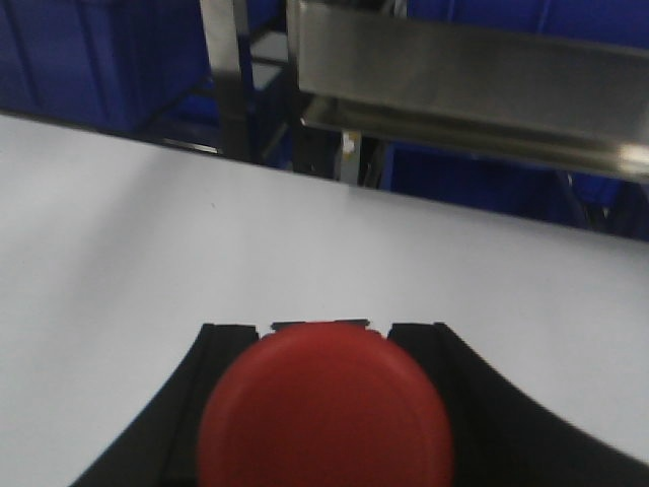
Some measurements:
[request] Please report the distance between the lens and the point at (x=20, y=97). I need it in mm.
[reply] about 656 mm
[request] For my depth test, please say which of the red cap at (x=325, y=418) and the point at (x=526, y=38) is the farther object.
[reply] the point at (x=526, y=38)
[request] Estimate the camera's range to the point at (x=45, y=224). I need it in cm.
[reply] about 47.1 cm
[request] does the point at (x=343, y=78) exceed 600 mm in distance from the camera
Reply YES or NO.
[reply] NO
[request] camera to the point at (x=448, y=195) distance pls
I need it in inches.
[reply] about 40.8 in
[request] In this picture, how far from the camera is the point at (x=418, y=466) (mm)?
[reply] about 73 mm
